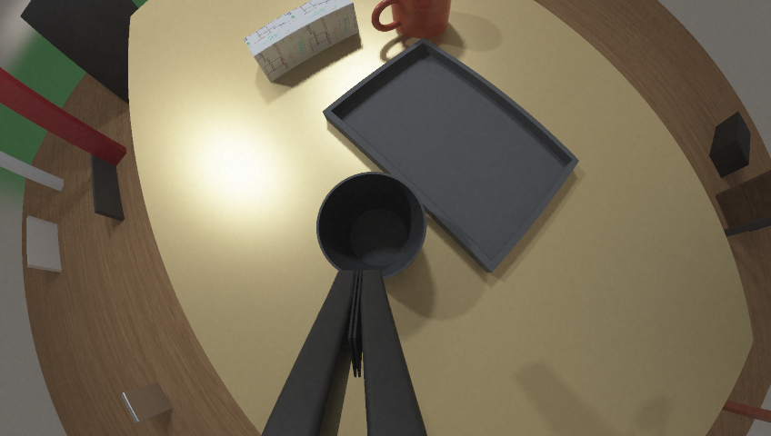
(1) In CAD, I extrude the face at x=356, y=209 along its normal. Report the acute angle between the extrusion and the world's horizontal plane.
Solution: 22 degrees.
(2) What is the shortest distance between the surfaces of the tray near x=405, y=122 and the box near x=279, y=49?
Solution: 88 mm.
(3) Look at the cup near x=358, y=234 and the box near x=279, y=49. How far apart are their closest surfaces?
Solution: 212 mm.
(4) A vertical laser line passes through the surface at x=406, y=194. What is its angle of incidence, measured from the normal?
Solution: 86 degrees.
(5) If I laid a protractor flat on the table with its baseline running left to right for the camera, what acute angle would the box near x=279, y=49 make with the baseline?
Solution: 34 degrees.
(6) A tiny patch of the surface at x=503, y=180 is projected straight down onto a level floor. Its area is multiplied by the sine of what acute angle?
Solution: 90 degrees.
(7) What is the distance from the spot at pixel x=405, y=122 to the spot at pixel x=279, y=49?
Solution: 184 mm.
